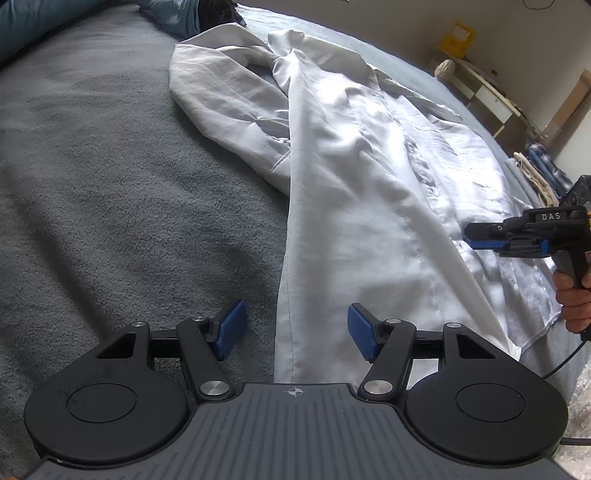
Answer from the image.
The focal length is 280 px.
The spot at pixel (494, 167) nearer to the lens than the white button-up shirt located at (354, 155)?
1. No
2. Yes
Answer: 1
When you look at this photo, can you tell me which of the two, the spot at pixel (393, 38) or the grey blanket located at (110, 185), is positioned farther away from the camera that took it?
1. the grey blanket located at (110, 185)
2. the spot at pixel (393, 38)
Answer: 2
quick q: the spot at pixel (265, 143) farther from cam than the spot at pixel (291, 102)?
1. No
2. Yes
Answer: 1
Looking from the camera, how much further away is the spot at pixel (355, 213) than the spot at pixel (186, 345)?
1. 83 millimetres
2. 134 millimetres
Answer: 2
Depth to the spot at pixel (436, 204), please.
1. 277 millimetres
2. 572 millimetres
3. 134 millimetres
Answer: 1
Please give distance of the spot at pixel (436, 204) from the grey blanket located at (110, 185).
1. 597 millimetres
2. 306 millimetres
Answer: 2
